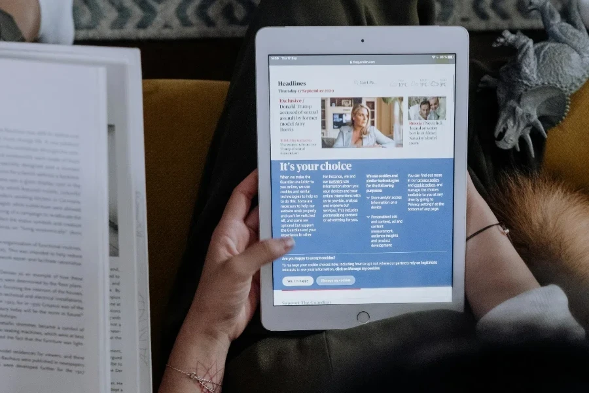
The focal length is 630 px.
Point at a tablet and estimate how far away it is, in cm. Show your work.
Location: (360, 173)
Edges: (355, 325), (366, 29)
Span in pixels = √((366 - 355)² + (325 - 29)²) = 296 px
Physical span ≈ 23.8 cm
Depth = focal length × physical span / span in pixels = 630 × 23.8 / 296 = 50.7 cm
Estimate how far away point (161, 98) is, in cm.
61.2
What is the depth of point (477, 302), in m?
0.51
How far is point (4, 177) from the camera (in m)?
0.41
